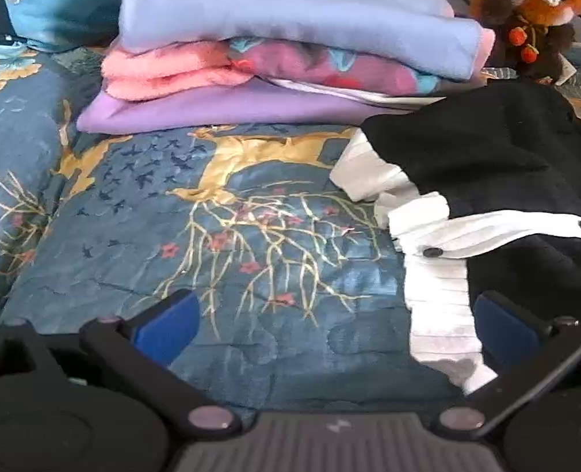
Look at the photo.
What's the camera's distance to the spot at pixel (x=15, y=34) in metres? A rough figure will do. -> Close to 0.38 metres.
Please determine whether the spot at pixel (x=216, y=293) is closer to the camera than the spot at pixel (x=157, y=35). Return a boolean. -> True
What depth would a depth sensor at the camera report for the spot at pixel (x=210, y=346) in metres? A rough figure will do. -> The spot at pixel (x=210, y=346) sits about 0.21 metres away.
Range to the spot at pixel (x=376, y=19) in metres? A rough figure will do. -> Around 0.30 metres.
How far away from the viewer does the spot at pixel (x=511, y=107) sit in metres? A rough figure will do. -> Looks like 0.33 metres.
Estimate the camera's range to the spot at pixel (x=29, y=34). (Unit: metres) A rough figure will do. -> About 0.39 metres.
